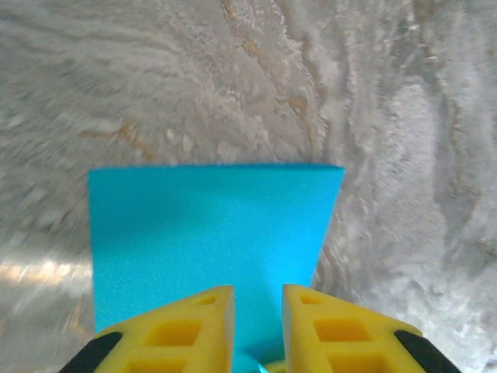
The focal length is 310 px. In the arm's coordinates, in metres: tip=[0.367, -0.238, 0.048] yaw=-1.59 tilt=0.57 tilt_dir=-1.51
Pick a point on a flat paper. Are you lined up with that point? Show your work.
Flat paper: pixel (210, 233)
Where the gripper would land: (211, 249)
Error right in the picture ≈ 0.000 m
Error up in the picture ≈ 0.008 m
Picture right, in the arm's axes = (cos(yaw), sin(yaw)) = (cos(-1.59), sin(-1.59)) = (-0.019, -1.000)
Picture up, in the arm's axes = (-sin(yaw), cos(yaw)) = (1.000, -0.019)
Move = error right · picture right + error up · picture up = 0.000 · (-0.019, -1.000) + 0.008 · (1.000, -0.019) = (0.008, 0.000) m
Target = tip + move = (0.367, -0.238) + (0.008, 0.000) = (0.375, -0.238) m
Length of the move = √(0.008² + 0.000²) = 0.008 m
Lined up (within 0.02 m)? 0.008 < 0.02, so yes
